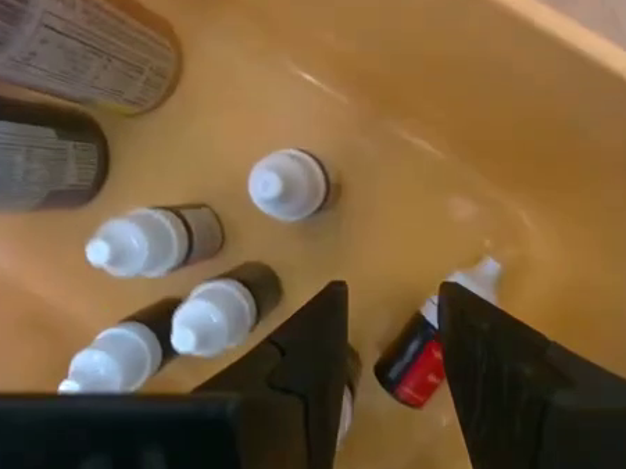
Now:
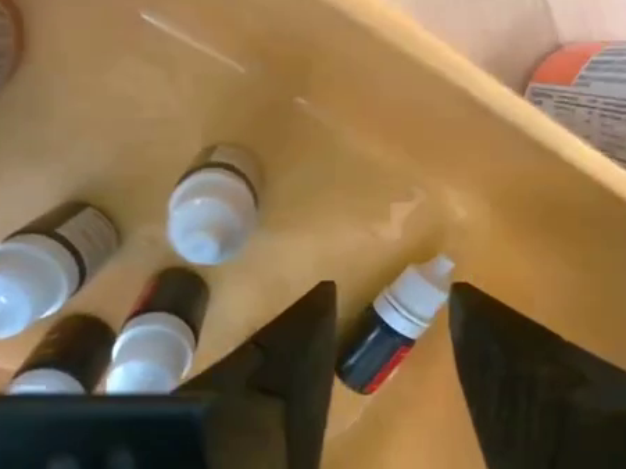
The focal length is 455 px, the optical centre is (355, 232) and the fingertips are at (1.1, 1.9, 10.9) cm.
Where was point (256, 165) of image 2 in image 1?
[337, 179]
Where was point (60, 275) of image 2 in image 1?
[174, 243]
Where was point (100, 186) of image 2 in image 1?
[217, 189]
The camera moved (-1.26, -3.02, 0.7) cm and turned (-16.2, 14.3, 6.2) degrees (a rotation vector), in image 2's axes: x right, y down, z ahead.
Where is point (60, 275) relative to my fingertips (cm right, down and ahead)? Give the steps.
Same point in image 1: (174, 243)
Lens distortion: small
With the camera's turn undone = (174, 243) rotated by (16.2, -14.3, -6.2) degrees = (11, 133)
Shift in y = 133 - 275 = -142 px
Pixels from centre = 133 - 232 = -99 px
Depth = (focal length · move down - pixels from centre · move ahead) / shift = (455 · (-3.02) - (-99) · 0.7) / (-142) = (-1374.1 - (-69.3)) / (-142) = -1304.8 / (-142) = 9.2 cm
Right of the camera = (x - centre x) · depth / focal length = (60 - 355) · 9.2 / 455 = -6.0 cm
Down from the camera = (y - centre y) · depth / focal length = (275 - 232) · 9.2 / 455 = 0.9 cm
From the fingertips = (right, down, depth) - fingertips = (-6.0, 0.9, 9.2) - (1.1, 1.9, 10.9) = (-7.1, -1.0, -1.7) cm
Between the fingers? no
